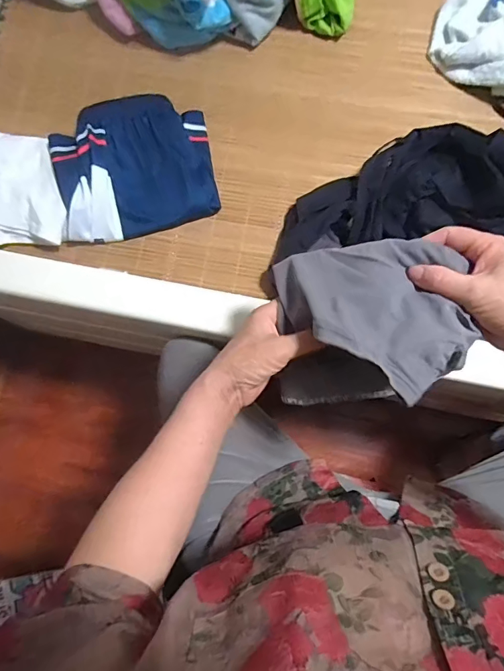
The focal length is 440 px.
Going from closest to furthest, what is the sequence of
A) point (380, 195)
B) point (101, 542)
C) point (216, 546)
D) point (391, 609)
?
point (391, 609) < point (101, 542) < point (216, 546) < point (380, 195)

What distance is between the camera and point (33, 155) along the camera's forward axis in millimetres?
651

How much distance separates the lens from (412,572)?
0.289 metres

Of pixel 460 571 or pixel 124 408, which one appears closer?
pixel 460 571

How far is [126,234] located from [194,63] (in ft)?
1.048

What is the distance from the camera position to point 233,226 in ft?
2.224

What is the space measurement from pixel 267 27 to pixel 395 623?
0.810 metres

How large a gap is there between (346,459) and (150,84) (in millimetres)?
829

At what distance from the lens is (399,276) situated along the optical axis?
38.3 centimetres

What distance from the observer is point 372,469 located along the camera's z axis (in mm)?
980

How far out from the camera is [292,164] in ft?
2.290

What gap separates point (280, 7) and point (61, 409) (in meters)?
0.910

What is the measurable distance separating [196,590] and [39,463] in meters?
0.867

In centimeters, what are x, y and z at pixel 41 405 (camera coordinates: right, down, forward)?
(-48.5, 16.2, 102.4)

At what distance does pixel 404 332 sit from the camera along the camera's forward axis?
14.10 inches

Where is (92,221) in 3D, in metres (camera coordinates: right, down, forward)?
(-0.234, -0.166, 0.650)

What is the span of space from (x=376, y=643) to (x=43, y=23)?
953 millimetres

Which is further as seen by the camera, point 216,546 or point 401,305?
point 216,546

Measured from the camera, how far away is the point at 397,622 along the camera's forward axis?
261mm

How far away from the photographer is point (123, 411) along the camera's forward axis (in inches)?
41.79

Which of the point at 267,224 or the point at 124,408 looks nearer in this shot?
the point at 267,224

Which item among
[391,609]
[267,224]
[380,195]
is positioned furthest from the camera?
[267,224]

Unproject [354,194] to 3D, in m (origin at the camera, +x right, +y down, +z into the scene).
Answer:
(0.142, -0.196, 0.616)
